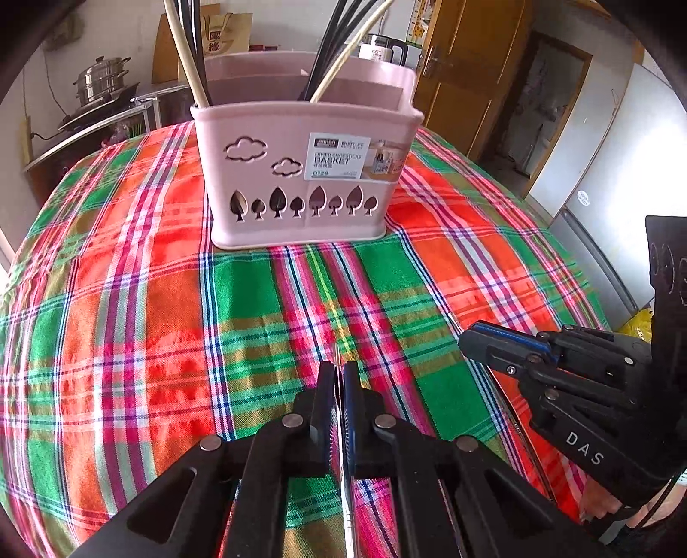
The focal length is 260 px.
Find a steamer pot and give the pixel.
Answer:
[101, 82]

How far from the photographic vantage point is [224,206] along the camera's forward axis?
16.0 centimetres

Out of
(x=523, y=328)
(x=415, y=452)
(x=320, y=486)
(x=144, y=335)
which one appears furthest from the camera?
(x=523, y=328)

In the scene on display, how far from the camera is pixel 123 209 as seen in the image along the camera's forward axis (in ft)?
0.628

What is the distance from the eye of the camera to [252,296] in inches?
6.40

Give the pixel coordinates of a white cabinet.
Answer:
[610,142]

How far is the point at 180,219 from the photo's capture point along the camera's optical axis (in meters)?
0.191

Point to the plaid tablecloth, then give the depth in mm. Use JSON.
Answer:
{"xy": [129, 301], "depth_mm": 141}

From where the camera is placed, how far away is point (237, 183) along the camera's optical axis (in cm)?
14.9

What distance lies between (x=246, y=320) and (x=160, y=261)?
0.289 feet

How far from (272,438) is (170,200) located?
24.0cm

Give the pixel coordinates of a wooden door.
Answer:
(468,65)

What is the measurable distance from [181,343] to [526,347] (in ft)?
0.633

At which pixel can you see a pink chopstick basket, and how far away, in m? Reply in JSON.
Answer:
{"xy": [266, 125], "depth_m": 0.120}

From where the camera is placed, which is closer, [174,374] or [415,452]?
[415,452]

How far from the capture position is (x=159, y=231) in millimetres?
180

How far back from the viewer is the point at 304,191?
0.547 feet

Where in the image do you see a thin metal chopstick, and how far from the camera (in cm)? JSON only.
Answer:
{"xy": [337, 352], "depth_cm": 15.0}

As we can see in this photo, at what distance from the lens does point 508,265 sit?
8.98 inches

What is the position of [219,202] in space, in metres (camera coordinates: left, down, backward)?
(0.082, -0.067, -0.157)

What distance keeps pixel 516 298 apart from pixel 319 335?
7.22 inches

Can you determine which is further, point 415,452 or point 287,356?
point 287,356

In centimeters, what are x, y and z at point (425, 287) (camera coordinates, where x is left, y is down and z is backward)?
(-6.4, -1.0, -19.3)
